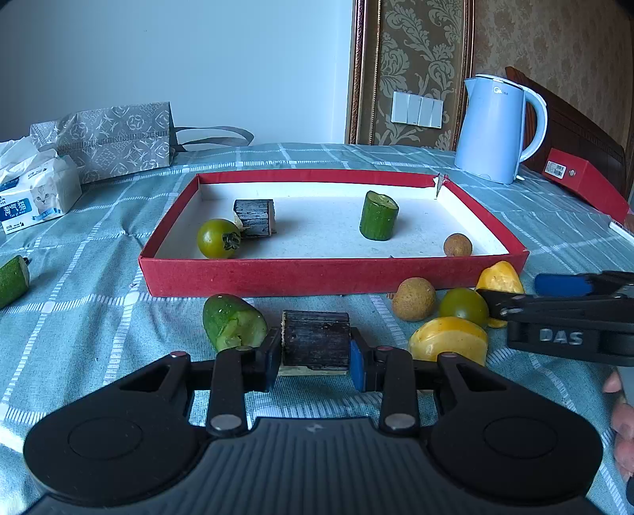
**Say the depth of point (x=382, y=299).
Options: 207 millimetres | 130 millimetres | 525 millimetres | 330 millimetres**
207 millimetres

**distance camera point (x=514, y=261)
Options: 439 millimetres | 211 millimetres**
211 millimetres

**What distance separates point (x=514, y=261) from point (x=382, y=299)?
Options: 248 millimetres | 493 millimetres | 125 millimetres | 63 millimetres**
125 millimetres

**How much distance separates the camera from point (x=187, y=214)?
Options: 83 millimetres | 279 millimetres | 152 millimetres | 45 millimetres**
279 millimetres

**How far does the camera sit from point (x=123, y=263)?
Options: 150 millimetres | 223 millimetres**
223 millimetres

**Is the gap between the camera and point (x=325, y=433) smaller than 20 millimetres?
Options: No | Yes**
No

